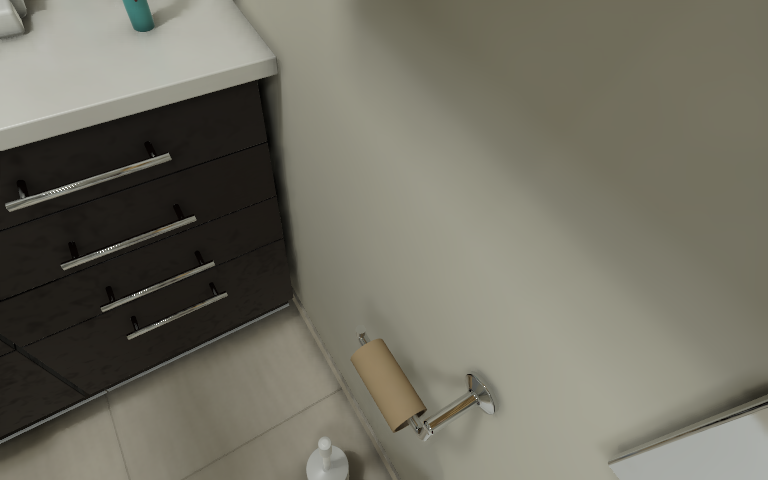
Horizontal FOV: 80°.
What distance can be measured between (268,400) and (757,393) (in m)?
1.164

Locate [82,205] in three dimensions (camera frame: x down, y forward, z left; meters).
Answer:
(-0.051, 0.674, 0.442)

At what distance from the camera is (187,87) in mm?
596

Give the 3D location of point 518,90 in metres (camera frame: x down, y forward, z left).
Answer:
(-0.090, 0.277, -0.081)

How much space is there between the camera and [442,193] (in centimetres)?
40.1

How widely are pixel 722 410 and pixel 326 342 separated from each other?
3.449ft

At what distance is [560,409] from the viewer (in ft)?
1.232

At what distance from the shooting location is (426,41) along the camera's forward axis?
33.5cm

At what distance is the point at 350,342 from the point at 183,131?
0.525 m

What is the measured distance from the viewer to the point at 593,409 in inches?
13.29

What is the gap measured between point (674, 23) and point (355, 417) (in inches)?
46.49

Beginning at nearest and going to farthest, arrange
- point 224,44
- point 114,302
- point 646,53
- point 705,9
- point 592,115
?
point 705,9 < point 646,53 < point 592,115 < point 224,44 < point 114,302

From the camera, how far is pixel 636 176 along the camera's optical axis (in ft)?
0.759

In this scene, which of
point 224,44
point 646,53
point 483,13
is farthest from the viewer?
point 224,44

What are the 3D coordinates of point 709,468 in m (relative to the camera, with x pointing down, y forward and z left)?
(0.123, 0.247, -0.175)

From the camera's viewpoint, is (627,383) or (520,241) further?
(520,241)

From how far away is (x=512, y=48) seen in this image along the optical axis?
0.268 m

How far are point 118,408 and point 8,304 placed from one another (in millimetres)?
557

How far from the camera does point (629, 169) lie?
23.3 centimetres

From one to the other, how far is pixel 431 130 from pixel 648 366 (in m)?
0.228

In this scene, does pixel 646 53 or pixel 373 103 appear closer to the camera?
pixel 646 53

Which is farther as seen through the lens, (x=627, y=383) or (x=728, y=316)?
(x=627, y=383)

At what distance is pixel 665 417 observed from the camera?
27.9cm
